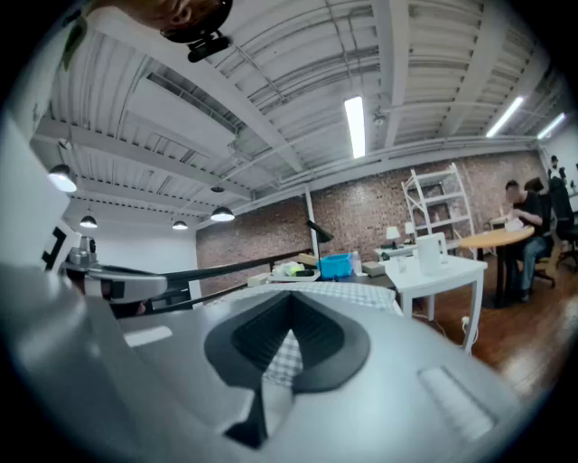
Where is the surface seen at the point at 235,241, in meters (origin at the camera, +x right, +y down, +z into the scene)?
(-1.917, 0.574, 4.559)

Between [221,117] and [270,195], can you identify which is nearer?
[221,117]

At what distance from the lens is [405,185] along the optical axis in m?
2.304

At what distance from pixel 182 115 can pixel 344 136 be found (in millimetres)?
2649

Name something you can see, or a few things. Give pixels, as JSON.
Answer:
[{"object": "round table", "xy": [496, 238]}, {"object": "pillowcase", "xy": [348, 290]}]

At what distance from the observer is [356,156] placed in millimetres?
2052

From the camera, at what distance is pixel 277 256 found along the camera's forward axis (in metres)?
1.949

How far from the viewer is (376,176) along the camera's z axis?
2689 millimetres

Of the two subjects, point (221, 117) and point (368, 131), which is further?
point (368, 131)

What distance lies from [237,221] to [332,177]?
340.5cm

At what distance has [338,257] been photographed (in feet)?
4.921

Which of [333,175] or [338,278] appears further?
[333,175]

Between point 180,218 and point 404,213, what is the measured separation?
7971mm

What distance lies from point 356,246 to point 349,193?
46.71 inches

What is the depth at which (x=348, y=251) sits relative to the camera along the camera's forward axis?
9.268 feet

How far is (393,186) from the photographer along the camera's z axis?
8.169ft

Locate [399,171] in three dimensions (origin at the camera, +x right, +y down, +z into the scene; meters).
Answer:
(2.421, -1.196, 2.435)

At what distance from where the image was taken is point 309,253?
3159 mm
